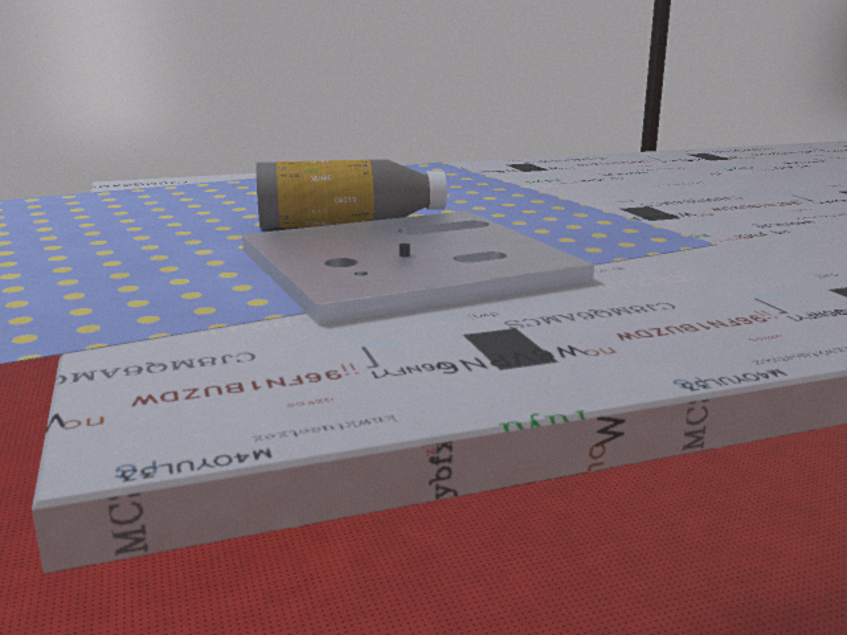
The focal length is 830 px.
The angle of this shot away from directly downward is 70 degrees.
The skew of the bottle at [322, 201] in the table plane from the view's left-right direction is 9 degrees.
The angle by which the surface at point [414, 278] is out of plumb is 90 degrees.
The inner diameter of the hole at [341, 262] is 21 mm.
